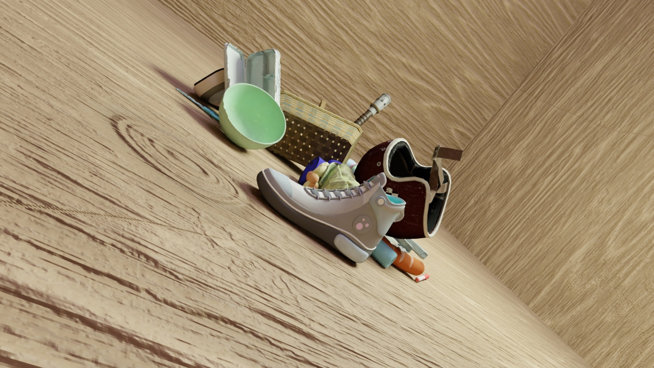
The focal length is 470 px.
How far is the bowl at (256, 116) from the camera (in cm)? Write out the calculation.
Edge pixels: (218, 117), (285, 117)
Actual size parallel to the image plane ≈ 14.2 cm
Size in pixels = 285 - 218 = 67 px
Distance = focal length · actual size / size in pixels = 470 · 14.2 / 67 = 99.6 cm
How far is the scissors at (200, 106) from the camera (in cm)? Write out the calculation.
Edge pixels: (176, 88), (219, 120)
Actual size parallel to the image plane ≈ 12.0 cm
Size in pixels = √((219 - 176)² + (120 - 88)²) = 54 px
Distance = focal length · actual size / size in pixels = 470 · 12.0 / 54 = 104.4 cm
